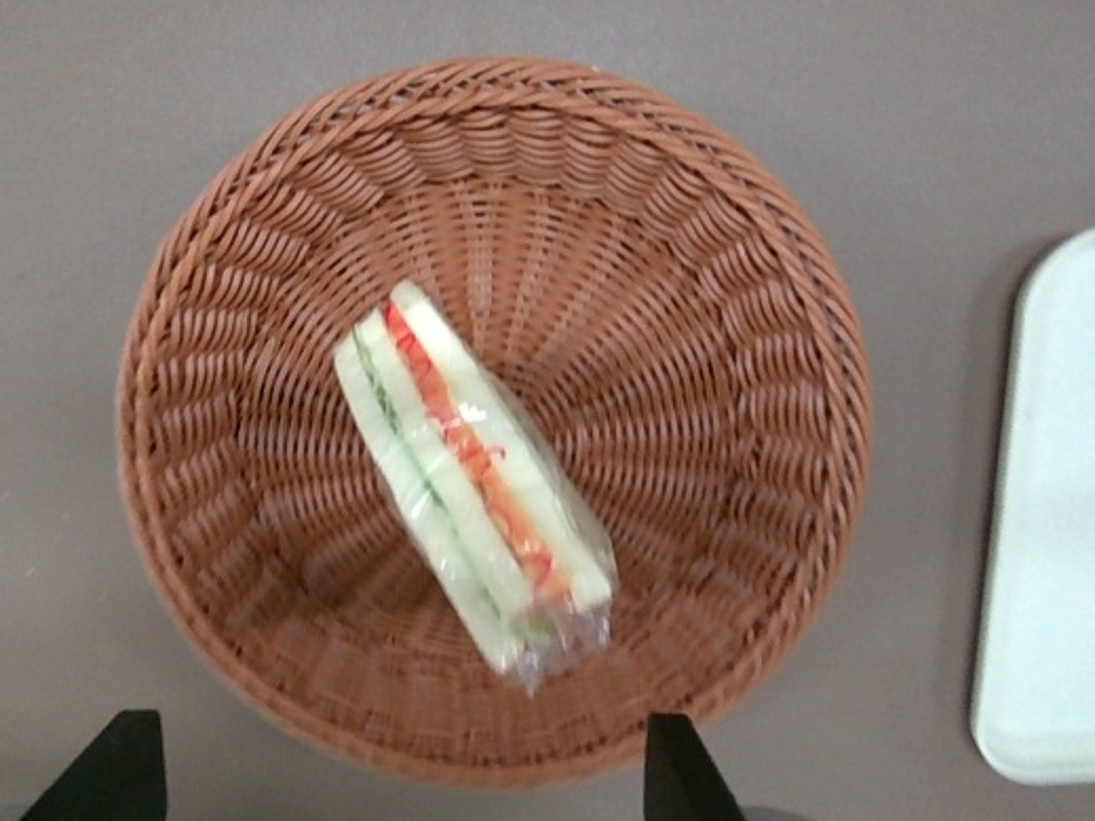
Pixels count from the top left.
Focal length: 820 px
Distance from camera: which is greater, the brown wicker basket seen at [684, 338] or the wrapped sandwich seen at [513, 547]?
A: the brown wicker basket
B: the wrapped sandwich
A
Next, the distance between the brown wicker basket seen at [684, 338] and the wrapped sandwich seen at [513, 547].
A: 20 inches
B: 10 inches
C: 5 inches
C
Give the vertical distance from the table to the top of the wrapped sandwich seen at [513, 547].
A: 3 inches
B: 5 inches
B
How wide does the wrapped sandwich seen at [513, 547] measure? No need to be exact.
2 inches.
